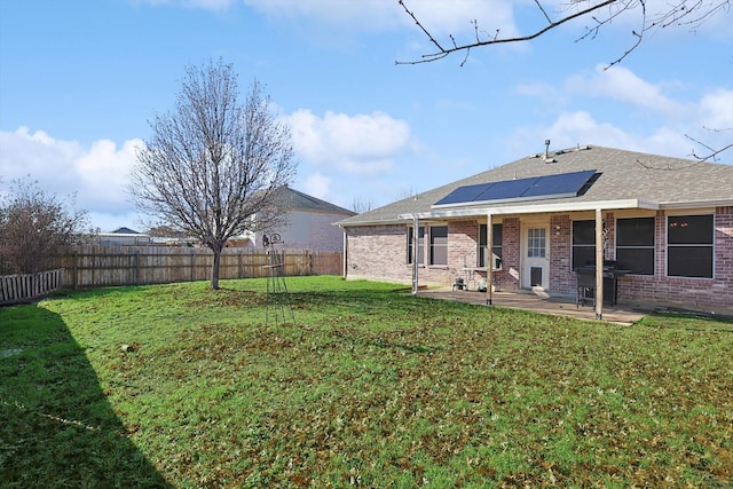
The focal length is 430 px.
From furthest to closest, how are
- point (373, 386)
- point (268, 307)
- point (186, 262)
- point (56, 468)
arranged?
point (186, 262)
point (268, 307)
point (373, 386)
point (56, 468)

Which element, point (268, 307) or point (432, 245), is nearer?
point (268, 307)

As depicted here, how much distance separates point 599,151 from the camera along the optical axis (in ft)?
49.5

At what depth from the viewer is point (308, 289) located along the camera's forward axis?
15.8 meters

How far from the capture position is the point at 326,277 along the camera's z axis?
21.6 meters

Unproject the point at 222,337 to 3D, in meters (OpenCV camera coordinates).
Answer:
(-2.56, 1.66, 7.71)

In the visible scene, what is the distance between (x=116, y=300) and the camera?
12.8 metres

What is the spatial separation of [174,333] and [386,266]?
1077 cm

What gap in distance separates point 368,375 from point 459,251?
33.9 feet

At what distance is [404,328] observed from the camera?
329 inches

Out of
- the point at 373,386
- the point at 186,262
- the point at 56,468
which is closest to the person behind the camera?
the point at 56,468

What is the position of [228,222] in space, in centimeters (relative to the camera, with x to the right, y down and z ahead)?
(-457, -72, 1431)

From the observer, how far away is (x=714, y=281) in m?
9.94

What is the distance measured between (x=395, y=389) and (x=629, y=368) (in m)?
3.26

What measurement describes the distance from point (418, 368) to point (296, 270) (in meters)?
18.6

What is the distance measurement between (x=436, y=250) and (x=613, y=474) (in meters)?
13.0

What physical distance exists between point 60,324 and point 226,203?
6.13m

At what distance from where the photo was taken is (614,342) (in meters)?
7.19

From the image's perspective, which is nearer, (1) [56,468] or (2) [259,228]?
(1) [56,468]

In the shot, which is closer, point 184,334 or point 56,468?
point 56,468

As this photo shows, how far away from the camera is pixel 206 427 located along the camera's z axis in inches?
176

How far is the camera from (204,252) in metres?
20.9

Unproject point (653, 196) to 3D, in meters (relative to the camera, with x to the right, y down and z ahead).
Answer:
(7.00, -1.17, 10.54)
